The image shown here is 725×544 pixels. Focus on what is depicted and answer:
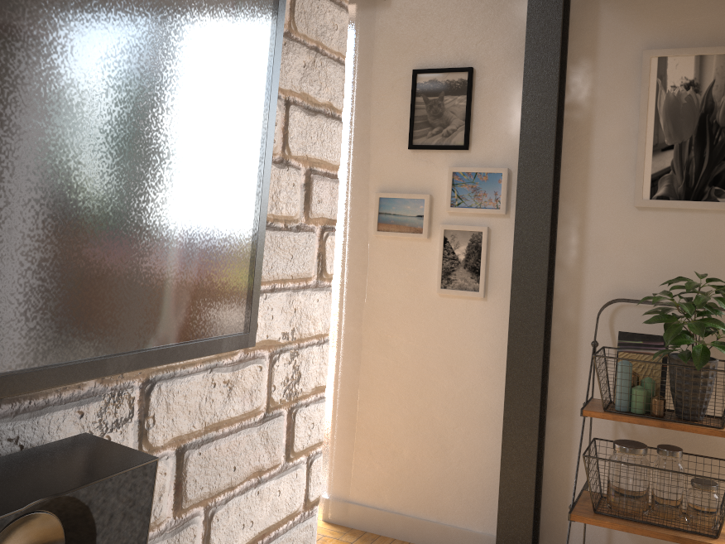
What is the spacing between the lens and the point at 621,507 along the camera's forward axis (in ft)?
7.59

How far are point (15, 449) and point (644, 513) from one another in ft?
7.19

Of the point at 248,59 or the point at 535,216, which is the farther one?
the point at 535,216

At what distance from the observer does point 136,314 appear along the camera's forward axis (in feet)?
1.77

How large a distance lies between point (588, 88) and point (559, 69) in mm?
193

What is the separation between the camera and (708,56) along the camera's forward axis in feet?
8.29

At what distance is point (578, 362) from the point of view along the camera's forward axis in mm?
2774

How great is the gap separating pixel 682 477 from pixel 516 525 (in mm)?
669

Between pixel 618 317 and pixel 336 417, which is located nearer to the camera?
pixel 618 317

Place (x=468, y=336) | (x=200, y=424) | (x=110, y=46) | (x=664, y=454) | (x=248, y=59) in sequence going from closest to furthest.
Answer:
(x=110, y=46) < (x=248, y=59) < (x=200, y=424) < (x=664, y=454) < (x=468, y=336)

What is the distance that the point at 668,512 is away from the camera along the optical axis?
2.30m

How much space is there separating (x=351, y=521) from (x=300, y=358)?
2497mm

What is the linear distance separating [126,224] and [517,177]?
7.57 ft

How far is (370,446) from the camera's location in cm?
317

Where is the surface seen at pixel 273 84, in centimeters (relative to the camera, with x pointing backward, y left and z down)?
(-66, 8, -17)

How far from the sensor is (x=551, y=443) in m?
2.83

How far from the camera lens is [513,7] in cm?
284

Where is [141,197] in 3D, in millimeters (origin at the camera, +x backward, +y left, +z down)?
(-529, 158, -54)

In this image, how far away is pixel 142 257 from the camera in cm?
54

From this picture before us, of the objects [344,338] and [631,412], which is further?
[344,338]

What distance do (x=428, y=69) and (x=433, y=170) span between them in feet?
1.37

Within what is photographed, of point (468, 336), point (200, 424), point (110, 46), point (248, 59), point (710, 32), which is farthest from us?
point (468, 336)

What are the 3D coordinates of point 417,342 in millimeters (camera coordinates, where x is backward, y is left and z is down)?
(-3062, -229, 291)
